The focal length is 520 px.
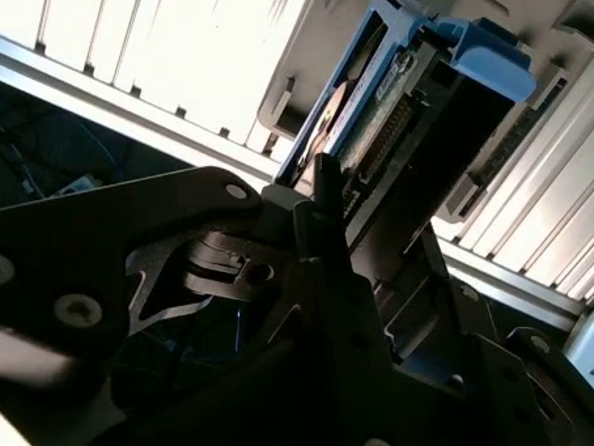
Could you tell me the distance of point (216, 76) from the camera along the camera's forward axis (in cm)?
43.4

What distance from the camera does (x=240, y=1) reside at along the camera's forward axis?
0.406m

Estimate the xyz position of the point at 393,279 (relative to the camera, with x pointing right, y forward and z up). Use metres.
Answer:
(0.026, 0.138, -0.015)

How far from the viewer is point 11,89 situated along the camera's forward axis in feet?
4.252

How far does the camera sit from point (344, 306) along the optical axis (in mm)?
90

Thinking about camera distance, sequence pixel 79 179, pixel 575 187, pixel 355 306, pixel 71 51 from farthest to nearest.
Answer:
pixel 79 179 → pixel 575 187 → pixel 71 51 → pixel 355 306

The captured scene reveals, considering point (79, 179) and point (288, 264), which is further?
point (79, 179)

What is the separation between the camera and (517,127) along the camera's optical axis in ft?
1.377

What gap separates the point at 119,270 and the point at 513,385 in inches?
2.75

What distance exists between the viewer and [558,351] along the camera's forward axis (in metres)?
0.118

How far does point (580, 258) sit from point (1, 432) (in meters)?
0.534

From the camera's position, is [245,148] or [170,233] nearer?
[170,233]

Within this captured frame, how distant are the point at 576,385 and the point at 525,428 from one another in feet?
0.120

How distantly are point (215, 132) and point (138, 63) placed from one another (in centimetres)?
8.2

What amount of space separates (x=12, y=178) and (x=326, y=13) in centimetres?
125.8

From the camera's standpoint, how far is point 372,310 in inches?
3.63

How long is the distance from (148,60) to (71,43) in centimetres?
6.1

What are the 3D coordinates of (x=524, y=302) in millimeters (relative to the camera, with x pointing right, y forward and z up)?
(235, 521, -83)

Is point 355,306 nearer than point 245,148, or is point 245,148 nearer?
point 355,306

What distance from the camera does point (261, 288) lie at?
0.117m

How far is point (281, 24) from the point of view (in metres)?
0.411

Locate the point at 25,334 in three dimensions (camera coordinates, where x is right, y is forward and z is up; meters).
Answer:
(-0.033, 0.064, -0.014)

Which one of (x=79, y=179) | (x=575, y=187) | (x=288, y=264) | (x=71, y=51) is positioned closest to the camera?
(x=288, y=264)
